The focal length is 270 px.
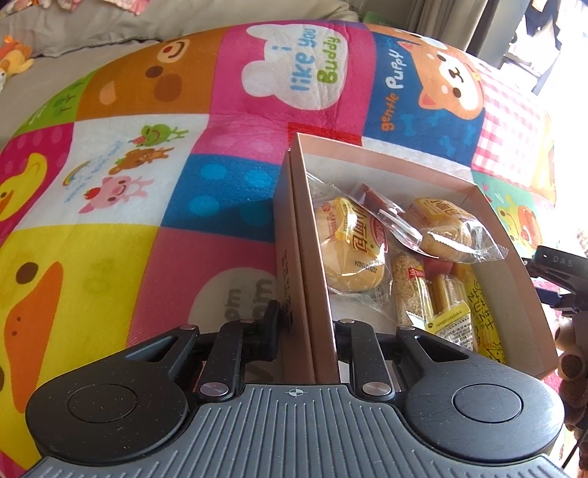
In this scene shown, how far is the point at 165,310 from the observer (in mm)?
148

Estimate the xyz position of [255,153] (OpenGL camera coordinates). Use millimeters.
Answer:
(-39, 87, -260)

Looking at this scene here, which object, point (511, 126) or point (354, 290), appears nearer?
point (354, 290)

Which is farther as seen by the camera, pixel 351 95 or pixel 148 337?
pixel 351 95

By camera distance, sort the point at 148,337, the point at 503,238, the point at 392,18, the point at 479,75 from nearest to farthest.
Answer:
the point at 148,337 < the point at 503,238 < the point at 479,75 < the point at 392,18

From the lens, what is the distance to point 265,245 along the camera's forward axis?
0.636ft

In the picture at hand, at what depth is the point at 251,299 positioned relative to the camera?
0.549 ft

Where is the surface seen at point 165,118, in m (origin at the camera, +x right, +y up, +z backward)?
(-0.158, 0.150, -0.286)

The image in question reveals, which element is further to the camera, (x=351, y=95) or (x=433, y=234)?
(x=351, y=95)

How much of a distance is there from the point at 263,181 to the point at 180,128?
152mm

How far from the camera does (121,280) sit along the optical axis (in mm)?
150

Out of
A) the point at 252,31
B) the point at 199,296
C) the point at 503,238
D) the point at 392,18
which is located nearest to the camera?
the point at 199,296

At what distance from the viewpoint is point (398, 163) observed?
0.198 m

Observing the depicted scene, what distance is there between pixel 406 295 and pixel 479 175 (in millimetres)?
335

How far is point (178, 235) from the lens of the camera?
182mm

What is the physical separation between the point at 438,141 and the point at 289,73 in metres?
0.231

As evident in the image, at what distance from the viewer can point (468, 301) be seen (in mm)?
202

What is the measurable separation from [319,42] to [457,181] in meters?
0.240

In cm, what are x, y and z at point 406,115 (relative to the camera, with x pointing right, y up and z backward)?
(15.1, 17.2, -32.6)

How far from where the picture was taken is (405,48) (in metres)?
0.302

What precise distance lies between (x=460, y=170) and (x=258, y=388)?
1.408ft

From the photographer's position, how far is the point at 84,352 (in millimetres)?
115

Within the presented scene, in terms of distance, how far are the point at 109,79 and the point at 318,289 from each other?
1.240 feet
